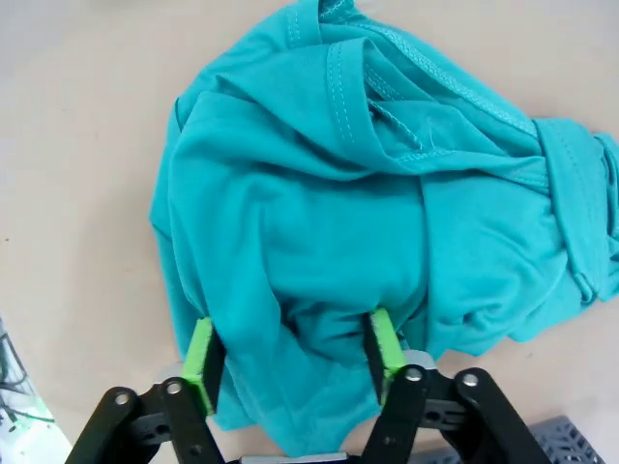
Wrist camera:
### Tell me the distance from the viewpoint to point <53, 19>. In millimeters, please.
140 millimeters

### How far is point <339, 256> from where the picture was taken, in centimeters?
13.0 centimeters

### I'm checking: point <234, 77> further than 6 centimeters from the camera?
yes

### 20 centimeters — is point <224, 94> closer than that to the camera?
yes

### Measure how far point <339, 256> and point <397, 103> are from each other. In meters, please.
0.066 meters

